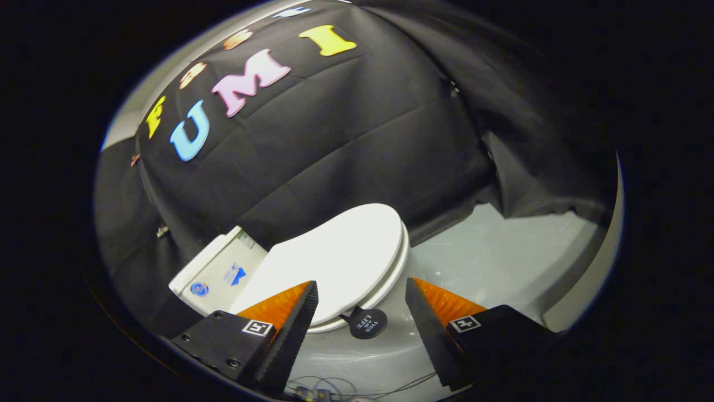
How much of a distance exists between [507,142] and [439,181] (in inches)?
15.03

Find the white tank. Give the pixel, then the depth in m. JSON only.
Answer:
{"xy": [221, 274], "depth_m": 0.357}

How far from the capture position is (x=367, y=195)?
73.6cm

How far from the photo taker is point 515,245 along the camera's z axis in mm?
464

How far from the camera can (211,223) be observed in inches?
28.38

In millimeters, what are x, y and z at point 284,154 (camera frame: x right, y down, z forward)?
(-306, -243, 652)

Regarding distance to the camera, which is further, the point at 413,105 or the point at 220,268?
the point at 413,105

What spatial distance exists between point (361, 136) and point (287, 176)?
342mm

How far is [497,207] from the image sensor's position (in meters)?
0.691

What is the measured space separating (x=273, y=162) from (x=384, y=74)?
0.613 m

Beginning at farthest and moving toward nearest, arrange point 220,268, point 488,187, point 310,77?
1. point 488,187
2. point 310,77
3. point 220,268

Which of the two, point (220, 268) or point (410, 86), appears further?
point (410, 86)

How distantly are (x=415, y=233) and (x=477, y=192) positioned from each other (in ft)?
1.299

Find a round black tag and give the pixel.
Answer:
(368, 323)

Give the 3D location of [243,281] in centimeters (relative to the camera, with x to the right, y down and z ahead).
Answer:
(-33.2, 23.6, 39.7)

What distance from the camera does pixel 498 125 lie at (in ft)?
1.666

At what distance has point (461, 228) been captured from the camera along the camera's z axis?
0.725 metres

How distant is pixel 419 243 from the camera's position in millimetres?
767

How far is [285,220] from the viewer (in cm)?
74.3
